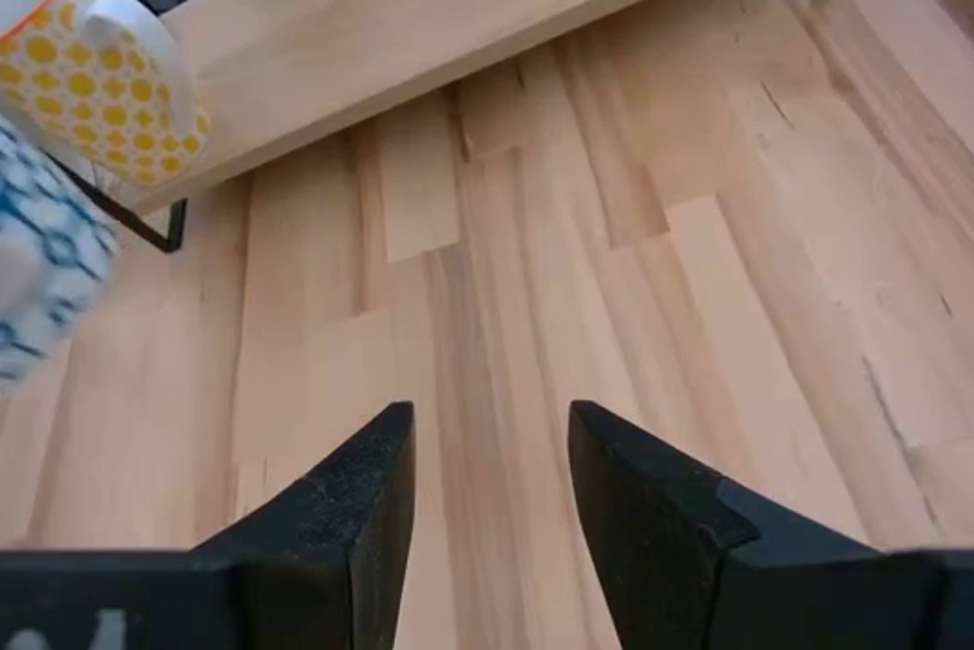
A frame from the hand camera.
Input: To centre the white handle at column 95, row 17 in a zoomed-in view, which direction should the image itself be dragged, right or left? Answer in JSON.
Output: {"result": "right"}
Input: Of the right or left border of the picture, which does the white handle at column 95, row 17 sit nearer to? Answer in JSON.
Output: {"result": "left"}
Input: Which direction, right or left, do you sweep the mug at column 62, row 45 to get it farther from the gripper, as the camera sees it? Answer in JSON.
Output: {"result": "left"}
